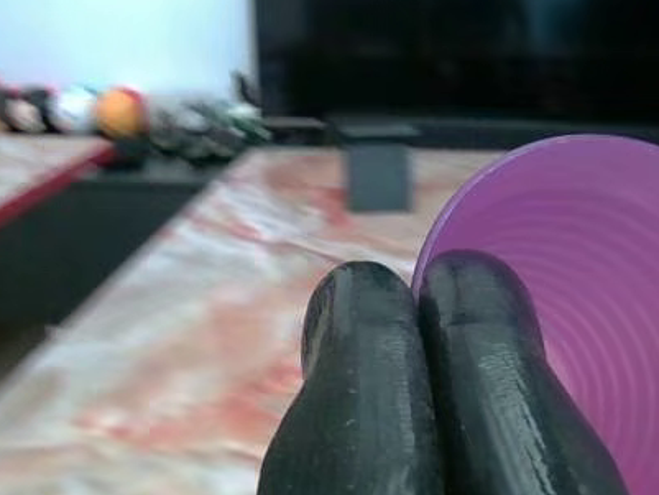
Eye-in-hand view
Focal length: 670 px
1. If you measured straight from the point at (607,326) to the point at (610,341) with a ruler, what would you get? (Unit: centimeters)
0.3 cm.
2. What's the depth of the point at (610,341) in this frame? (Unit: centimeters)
14.2 cm.
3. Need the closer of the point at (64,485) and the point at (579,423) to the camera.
The point at (579,423).
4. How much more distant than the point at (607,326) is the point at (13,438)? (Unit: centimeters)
21.3 cm.
